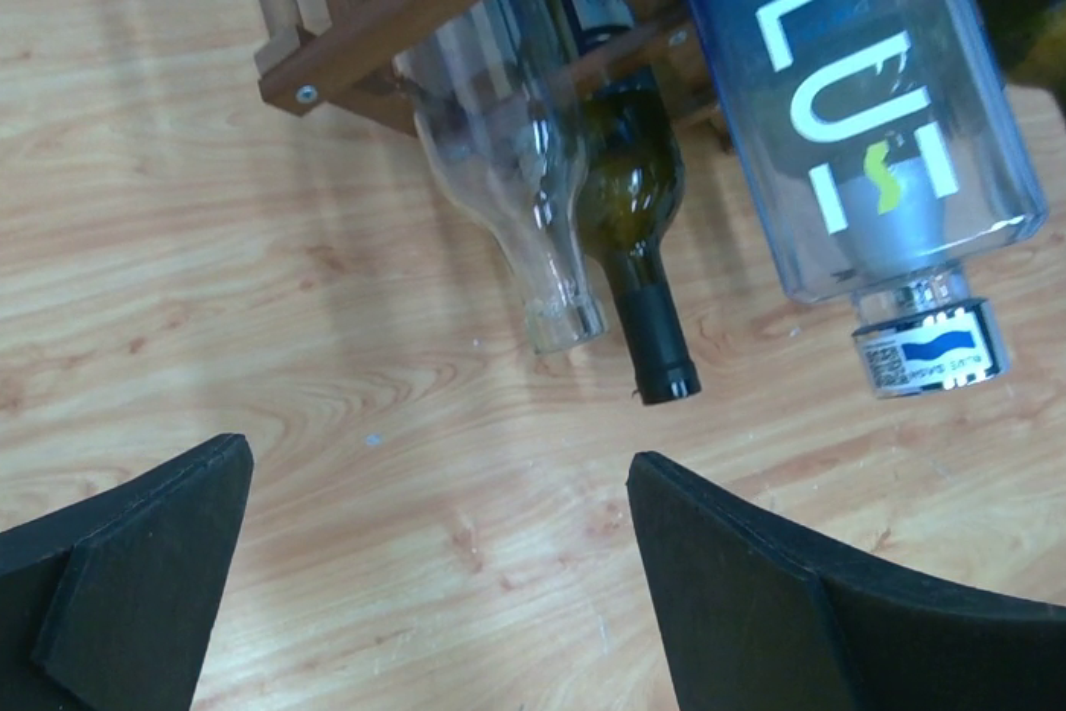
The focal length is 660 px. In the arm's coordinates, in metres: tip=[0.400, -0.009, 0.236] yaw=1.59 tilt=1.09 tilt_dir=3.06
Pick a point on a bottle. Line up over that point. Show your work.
Bottle: at (873, 128)
Spot straight below the gripper: (361, 484)
Error right in the image: about 0.111 m
Error up in the image: about 0.087 m
Image right, in the arm's axes = (cos(yaw), sin(yaw)) = (cos(1.59), sin(1.59)) = (-0.019, 1.000)
Image up, in the arm's axes = (-sin(yaw), cos(yaw)) = (-1.000, -0.019)
Move = error right * image right + error up * image up = 0.111 * (-0.019, 1.000) + 0.087 * (-1.000, -0.019) = (-0.089, 0.109) m
New position = tip + move = (0.400, -0.009) + (-0.089, 0.109) = (0.311, 0.100) m
Distance to move = sqrt((-0.089)^2 + 0.109^2) = 0.141 m
Already lined up (within 0.02 m)? 0.141 >= 0.02, so no
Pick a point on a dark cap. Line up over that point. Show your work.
Dark cap: at (667, 379)
Spot straight below the gripper: (361, 484)
Error right in the image: about 0.137 m
Error up in the image: about 0.050 m
Image right, in the arm's axes = (cos(yaw), sin(yaw)) = (cos(1.59), sin(1.59)) = (-0.019, 1.000)
Image up, in the arm's axes = (-sin(yaw), cos(yaw)) = (-1.000, -0.019)
Move = error right * image right + error up * image up = 0.137 * (-0.019, 1.000) + 0.050 * (-1.000, -0.019) = (-0.053, 0.136) m
New position = tip + move = (0.400, -0.009) + (-0.053, 0.136) = (0.347, 0.127) m
Distance to move = sqrt((-0.053)^2 + 0.136^2) = 0.146 m
Already lined up (within 0.02 m)? 0.146 >= 0.02, so no
